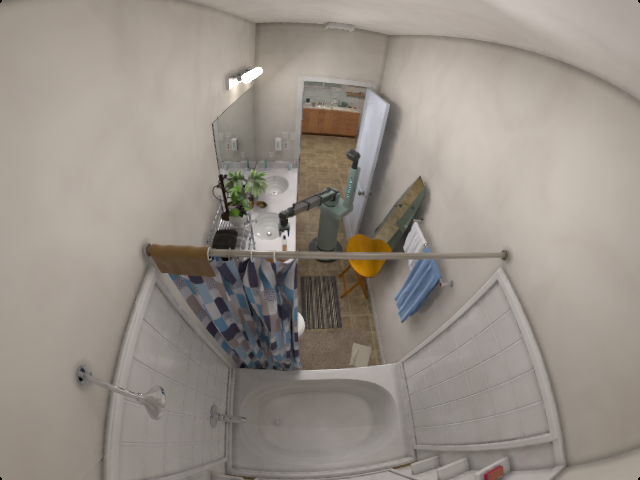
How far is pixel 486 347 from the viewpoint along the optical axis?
0.91 m

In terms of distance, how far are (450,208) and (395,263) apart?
971 millimetres

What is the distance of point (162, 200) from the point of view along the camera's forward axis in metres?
0.84

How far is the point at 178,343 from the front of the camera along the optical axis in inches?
35.43

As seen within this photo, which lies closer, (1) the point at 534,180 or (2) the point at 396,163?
(1) the point at 534,180

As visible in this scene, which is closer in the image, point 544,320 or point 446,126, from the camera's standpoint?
point 544,320

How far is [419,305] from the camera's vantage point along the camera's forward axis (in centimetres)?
158.4

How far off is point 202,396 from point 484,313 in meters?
1.60

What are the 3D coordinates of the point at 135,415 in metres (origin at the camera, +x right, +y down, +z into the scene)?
(-0.608, 0.579, 0.469)

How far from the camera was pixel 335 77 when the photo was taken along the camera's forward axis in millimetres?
2369

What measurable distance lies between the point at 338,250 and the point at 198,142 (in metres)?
2.52

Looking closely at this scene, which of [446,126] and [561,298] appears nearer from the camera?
[561,298]

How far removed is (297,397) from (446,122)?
2.63 meters

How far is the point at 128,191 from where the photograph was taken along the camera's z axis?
0.60m

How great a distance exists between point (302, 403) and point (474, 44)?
10.210ft

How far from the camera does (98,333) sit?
43.0cm

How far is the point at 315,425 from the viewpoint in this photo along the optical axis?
5.872 feet

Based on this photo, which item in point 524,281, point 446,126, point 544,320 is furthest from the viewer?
point 446,126

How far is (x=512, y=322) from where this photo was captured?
77.7 cm

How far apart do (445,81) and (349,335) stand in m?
2.58

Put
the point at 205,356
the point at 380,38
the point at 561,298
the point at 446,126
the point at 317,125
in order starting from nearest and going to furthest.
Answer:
the point at 561,298 → the point at 205,356 → the point at 446,126 → the point at 380,38 → the point at 317,125

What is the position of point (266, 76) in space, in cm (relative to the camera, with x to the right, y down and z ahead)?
(-62.5, -190.9, 230.3)

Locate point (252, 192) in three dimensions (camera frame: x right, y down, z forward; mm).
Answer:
(-698, -491, 2383)
